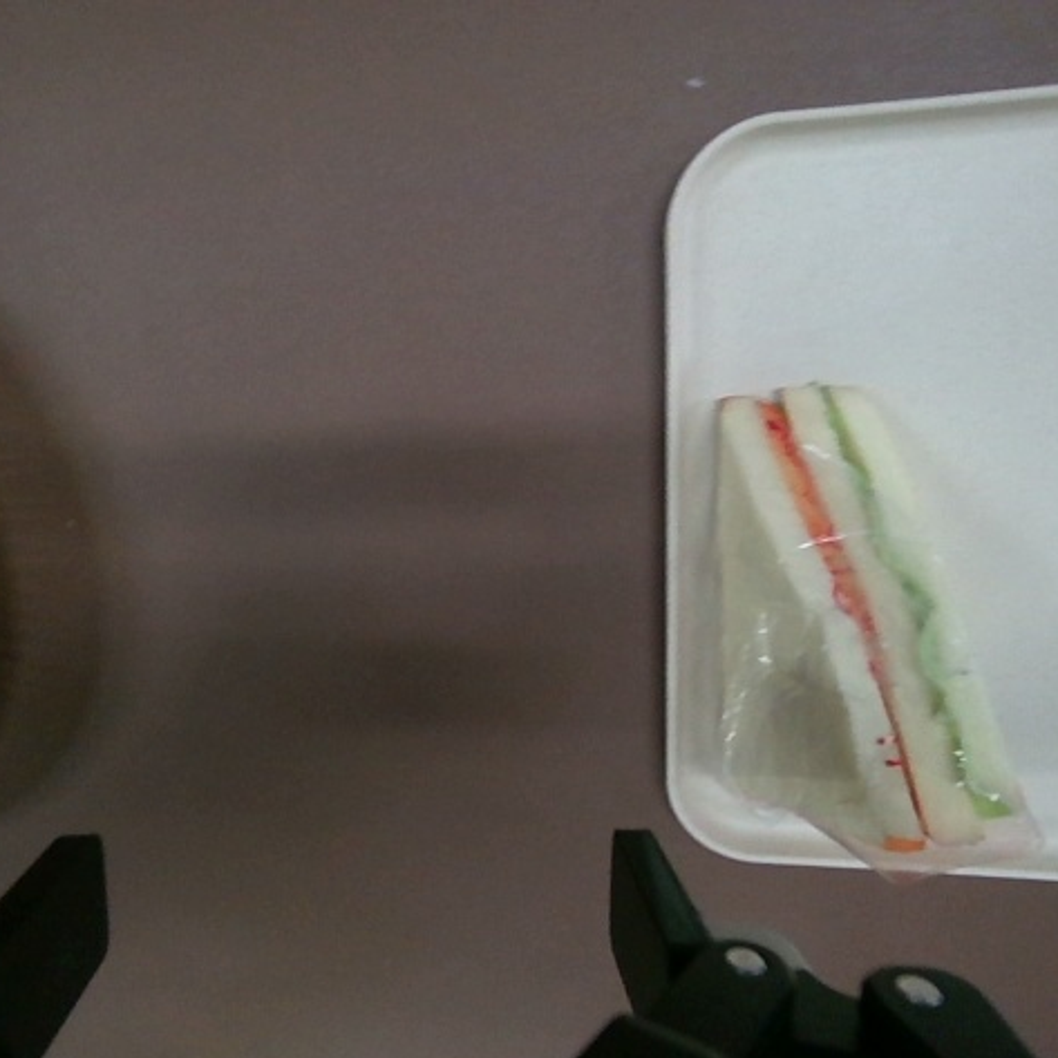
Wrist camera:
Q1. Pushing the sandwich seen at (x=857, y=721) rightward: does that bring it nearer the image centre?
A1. no

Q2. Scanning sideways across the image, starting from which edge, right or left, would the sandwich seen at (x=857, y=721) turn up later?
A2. left

